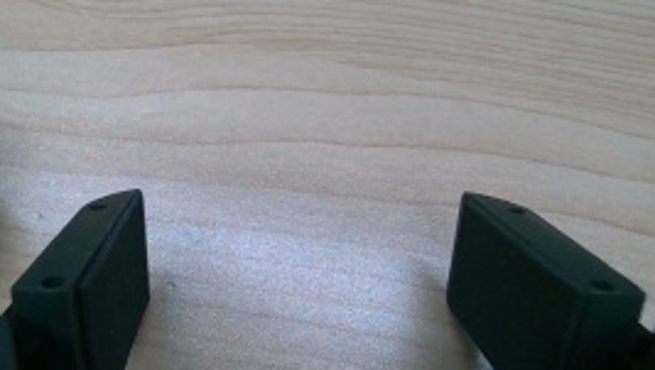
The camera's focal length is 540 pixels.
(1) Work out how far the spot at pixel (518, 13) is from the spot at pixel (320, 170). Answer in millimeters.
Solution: Roughly 78 millimeters
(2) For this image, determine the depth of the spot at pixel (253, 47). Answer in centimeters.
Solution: Roughly 14.0 centimeters
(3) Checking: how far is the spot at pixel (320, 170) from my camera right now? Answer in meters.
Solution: Roughly 0.123 meters
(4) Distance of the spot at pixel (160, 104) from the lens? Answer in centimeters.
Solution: Roughly 12.7 centimeters
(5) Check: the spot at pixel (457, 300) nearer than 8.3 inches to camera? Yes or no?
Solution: Yes
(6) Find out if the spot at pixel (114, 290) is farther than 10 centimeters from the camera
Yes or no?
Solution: No
